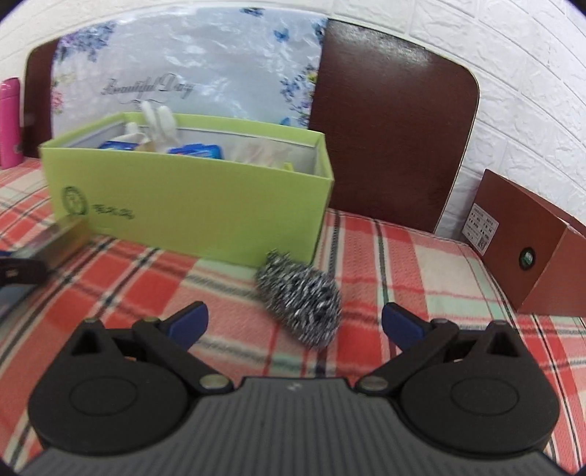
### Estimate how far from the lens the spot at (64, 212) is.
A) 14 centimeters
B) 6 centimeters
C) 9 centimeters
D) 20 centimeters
D

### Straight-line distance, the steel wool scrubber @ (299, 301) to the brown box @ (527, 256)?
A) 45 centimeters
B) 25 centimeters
B

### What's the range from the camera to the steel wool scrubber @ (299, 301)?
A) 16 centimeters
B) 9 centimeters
A

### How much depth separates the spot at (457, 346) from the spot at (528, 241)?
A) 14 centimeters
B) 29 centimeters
A

